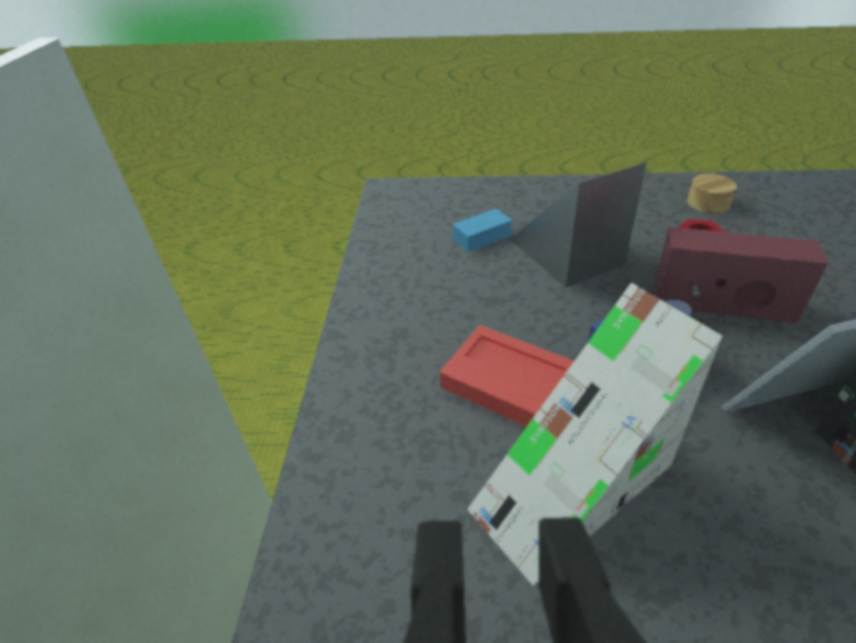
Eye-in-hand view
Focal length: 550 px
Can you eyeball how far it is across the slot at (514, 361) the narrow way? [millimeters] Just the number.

25

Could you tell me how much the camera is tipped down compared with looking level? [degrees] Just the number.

41

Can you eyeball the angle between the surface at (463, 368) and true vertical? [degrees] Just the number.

89

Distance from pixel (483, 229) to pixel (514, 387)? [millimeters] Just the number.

200

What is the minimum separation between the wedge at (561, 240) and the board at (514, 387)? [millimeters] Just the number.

96

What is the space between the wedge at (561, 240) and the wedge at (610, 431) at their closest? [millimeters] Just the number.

137

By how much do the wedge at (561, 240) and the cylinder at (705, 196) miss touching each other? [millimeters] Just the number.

129

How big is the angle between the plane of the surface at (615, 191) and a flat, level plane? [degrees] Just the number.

90

